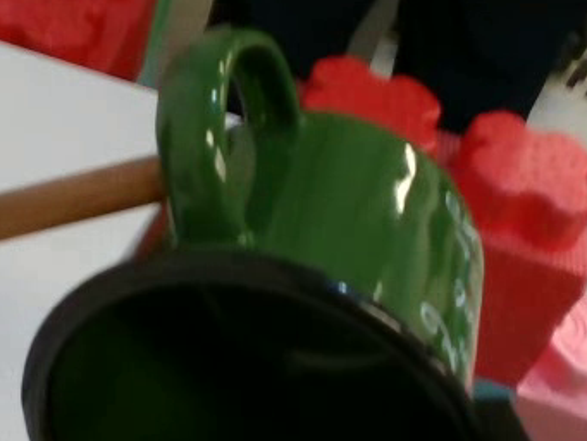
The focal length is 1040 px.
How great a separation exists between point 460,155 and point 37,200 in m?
0.721

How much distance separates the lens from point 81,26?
0.871m

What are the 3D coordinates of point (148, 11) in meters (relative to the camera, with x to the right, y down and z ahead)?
(-0.142, -0.205, 1.036)

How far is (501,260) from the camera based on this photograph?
86.2 centimetres

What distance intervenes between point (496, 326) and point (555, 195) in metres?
0.128

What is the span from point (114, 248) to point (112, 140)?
102 millimetres

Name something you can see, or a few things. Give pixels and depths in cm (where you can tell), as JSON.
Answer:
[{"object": "wooden peg", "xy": [16, 211], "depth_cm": 19.6}, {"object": "green mug", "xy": [322, 211]}]

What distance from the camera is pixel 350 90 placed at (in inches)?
34.67

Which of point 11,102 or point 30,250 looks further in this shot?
point 11,102

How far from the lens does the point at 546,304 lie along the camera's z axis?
0.882 m

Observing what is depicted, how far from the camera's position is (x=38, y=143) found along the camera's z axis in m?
0.662

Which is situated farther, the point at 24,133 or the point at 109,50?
the point at 109,50

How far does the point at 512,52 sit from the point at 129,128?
0.437 meters

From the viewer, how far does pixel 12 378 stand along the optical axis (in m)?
0.519

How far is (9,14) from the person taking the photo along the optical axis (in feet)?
2.764

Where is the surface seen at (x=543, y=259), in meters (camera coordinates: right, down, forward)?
(0.205, 0.032, 0.859)

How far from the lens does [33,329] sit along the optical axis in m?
0.548

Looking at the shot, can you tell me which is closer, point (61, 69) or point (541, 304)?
point (61, 69)
